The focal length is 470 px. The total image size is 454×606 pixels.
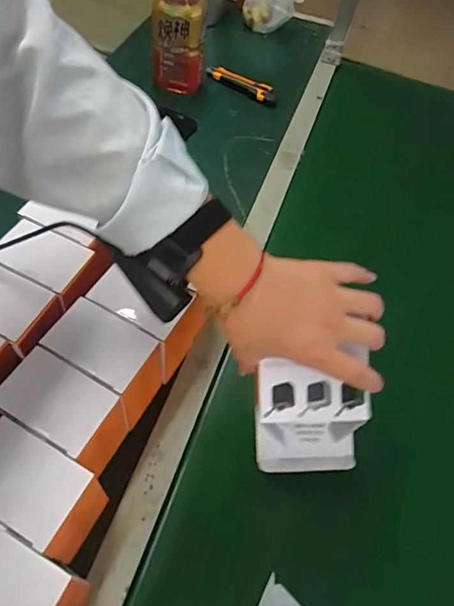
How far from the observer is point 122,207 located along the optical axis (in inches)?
12.48

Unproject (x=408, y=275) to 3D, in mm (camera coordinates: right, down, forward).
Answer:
(408, -66, 1059)

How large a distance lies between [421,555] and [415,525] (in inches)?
1.09

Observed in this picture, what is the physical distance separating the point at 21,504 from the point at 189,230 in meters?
0.251

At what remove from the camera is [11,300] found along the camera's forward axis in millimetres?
467

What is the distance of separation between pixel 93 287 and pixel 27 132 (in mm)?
207

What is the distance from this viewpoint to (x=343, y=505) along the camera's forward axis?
1.869 feet

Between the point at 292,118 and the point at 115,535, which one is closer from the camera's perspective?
the point at 115,535

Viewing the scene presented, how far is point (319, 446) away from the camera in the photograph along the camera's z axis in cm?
49.5

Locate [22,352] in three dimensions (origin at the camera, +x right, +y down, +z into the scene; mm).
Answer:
(-195, 46, 448)

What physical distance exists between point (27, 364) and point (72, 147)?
22.6 centimetres

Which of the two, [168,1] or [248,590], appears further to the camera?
[168,1]

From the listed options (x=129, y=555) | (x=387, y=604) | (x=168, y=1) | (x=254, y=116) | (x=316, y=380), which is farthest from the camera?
(x=254, y=116)

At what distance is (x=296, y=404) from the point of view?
42.4 cm

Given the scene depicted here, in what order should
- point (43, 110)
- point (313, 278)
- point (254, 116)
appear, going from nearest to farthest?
point (43, 110) < point (313, 278) < point (254, 116)

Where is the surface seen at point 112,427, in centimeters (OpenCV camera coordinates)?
(-11.0, 11.7, 46.1)

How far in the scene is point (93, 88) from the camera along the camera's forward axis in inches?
11.48

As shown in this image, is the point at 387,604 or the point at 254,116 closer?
the point at 387,604

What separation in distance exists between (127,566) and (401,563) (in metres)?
0.298

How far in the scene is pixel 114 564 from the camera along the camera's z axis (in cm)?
46.0

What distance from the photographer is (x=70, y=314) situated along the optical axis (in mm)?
469

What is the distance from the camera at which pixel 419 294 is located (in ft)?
3.488

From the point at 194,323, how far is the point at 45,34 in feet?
1.007
